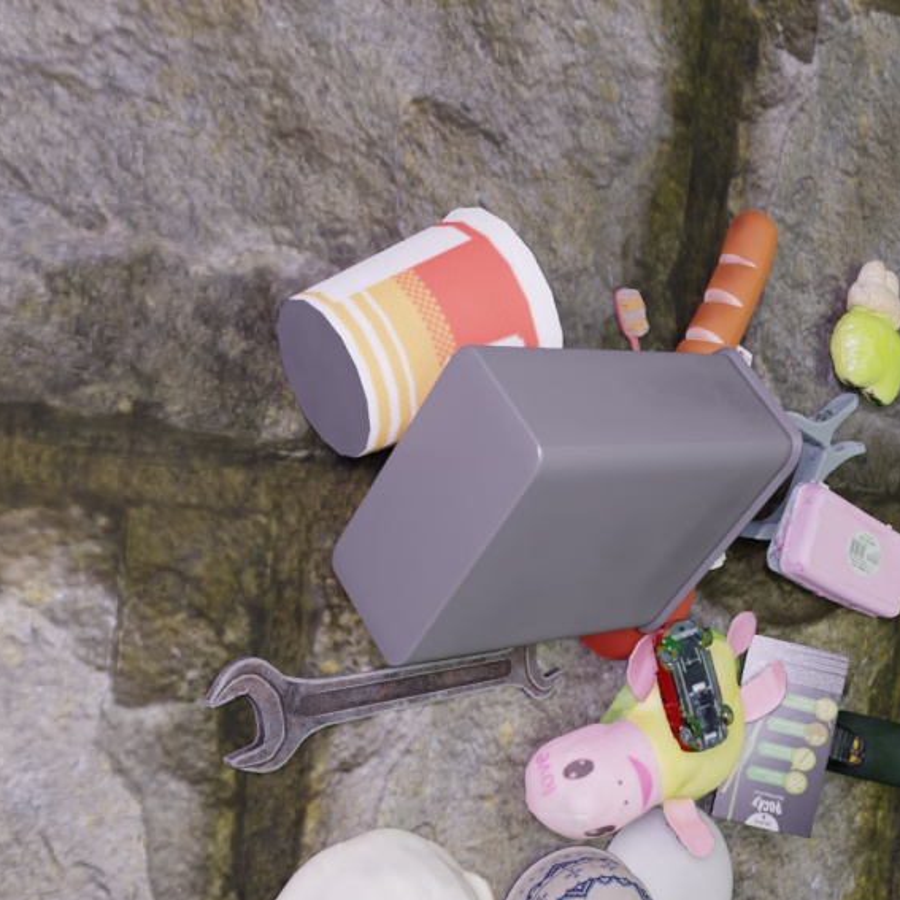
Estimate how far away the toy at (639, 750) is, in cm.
105.6
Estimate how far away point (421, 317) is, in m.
0.780
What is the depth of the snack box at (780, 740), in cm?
116.2
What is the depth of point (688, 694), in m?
0.971
